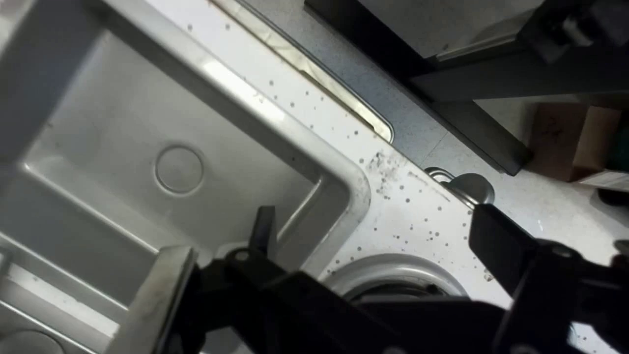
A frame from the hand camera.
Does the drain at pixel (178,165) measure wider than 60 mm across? No.
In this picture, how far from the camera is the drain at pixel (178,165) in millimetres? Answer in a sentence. Measured from the camera, the drain at pixel (178,165) is 309 mm away.
